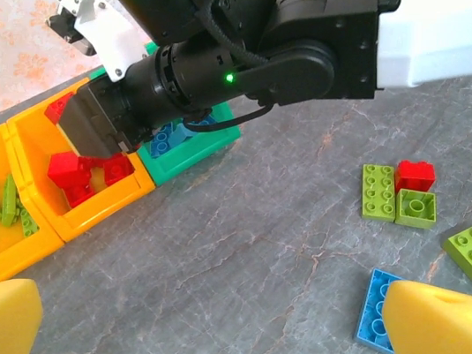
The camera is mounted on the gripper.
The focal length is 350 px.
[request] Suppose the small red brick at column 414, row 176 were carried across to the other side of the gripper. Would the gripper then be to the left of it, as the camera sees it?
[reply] No.
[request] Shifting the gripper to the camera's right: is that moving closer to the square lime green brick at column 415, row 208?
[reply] Yes.
